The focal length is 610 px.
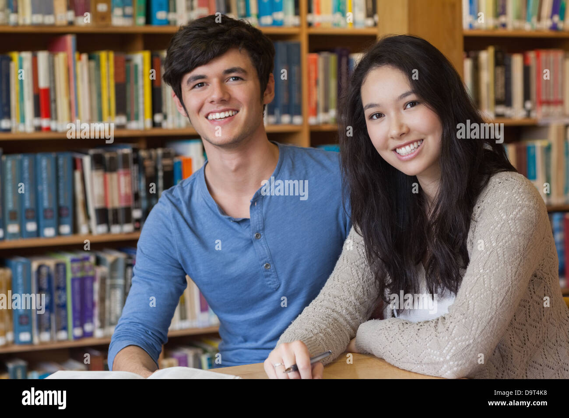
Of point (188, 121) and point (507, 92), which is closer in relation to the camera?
point (188, 121)

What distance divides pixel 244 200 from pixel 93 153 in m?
1.02

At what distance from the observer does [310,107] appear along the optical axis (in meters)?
2.66

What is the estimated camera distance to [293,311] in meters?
1.51

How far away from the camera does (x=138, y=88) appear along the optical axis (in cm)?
244

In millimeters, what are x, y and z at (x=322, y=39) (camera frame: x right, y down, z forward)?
(184, -813, 2939)

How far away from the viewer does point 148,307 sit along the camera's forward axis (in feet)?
4.77

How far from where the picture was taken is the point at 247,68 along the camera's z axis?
1.61 m

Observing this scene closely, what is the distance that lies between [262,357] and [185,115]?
26.9 inches

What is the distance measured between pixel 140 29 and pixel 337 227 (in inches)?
53.1

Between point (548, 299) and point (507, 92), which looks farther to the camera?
point (507, 92)

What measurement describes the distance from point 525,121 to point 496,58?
0.34m

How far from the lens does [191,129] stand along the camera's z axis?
250 cm

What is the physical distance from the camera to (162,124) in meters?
2.49

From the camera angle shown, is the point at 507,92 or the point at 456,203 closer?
the point at 456,203

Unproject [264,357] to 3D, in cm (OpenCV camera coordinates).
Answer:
(-5, 37, 154)

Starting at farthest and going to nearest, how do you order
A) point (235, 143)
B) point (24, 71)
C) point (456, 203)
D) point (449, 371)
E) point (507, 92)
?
point (507, 92) > point (24, 71) > point (235, 143) > point (456, 203) > point (449, 371)

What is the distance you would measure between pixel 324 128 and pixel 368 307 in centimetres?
142

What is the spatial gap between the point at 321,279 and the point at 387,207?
0.26 m

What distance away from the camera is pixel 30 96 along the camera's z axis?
7.58ft

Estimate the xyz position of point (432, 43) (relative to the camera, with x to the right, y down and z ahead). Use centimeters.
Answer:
(50, -57, 209)

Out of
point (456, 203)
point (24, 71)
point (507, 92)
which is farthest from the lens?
point (507, 92)

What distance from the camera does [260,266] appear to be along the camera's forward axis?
1499mm
